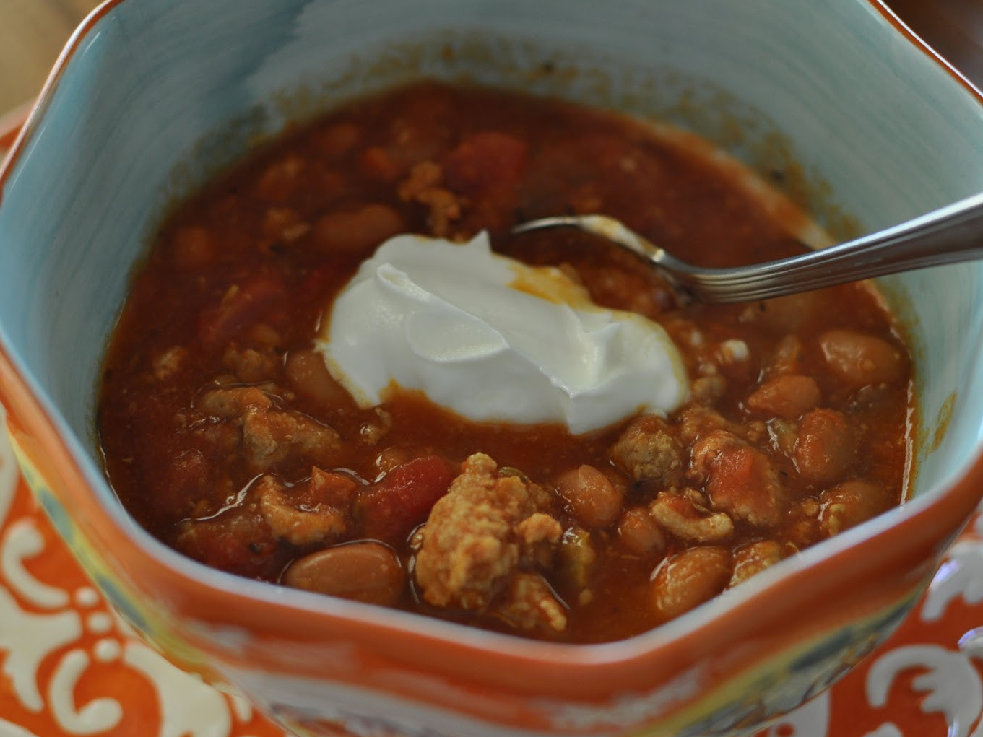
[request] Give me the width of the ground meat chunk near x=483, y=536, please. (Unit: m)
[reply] Around 0.019 metres
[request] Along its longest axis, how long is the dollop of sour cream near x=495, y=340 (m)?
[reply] Around 0.051 metres
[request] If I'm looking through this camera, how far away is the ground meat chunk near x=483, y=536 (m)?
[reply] Around 0.212 metres
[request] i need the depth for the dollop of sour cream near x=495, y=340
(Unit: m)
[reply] Around 0.240 metres
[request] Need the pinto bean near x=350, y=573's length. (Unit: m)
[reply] Around 0.015 metres
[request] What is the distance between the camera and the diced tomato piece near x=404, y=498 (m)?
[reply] Around 0.226 metres
